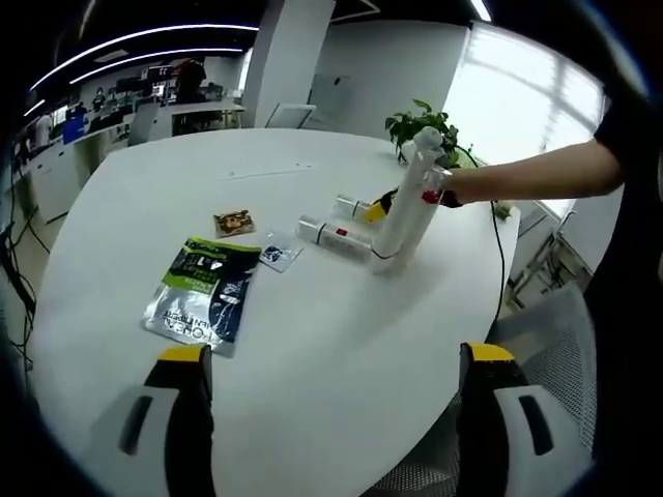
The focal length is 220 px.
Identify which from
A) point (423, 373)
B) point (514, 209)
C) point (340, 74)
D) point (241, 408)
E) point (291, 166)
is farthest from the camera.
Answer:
point (340, 74)

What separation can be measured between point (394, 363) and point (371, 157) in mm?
867

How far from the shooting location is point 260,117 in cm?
232.4

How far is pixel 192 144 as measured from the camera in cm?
62.2

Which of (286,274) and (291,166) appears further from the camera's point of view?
(291,166)

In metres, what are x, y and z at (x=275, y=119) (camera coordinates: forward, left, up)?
(1.043, 0.342, 0.717)

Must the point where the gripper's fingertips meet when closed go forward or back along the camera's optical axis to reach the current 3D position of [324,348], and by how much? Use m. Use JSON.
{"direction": "forward", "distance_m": 0.089}

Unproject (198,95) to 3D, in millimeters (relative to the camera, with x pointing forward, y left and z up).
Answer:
(2233, 2111, 2323)

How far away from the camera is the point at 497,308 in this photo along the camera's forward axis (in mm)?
324

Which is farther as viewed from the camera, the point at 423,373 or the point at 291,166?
the point at 291,166

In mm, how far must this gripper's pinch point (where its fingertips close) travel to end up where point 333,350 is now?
107

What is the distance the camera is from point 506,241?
1.990 ft

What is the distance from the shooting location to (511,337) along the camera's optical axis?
246 millimetres

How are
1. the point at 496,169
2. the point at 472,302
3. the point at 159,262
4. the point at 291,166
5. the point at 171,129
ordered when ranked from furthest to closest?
the point at 171,129, the point at 291,166, the point at 472,302, the point at 496,169, the point at 159,262

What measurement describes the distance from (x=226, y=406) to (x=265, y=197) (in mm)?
377

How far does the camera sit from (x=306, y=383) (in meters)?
0.178

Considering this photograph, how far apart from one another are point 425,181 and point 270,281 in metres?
0.234

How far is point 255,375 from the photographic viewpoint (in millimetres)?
171

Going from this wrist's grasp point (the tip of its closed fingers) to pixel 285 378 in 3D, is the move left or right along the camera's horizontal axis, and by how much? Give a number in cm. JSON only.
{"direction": "left", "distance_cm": 4.6}

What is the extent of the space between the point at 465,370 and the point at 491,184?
0.301 metres

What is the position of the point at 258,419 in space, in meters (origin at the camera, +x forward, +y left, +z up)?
(0.137, 0.068, -0.151)

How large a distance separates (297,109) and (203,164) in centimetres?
88.5

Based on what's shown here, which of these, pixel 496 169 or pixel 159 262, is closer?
pixel 159 262

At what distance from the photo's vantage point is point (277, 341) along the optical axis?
0.675 feet

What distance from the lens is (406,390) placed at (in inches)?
7.40

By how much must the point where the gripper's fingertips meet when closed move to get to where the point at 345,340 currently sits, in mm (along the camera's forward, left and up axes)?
(102, -13, -52)

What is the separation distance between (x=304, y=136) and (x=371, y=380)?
41.70 inches
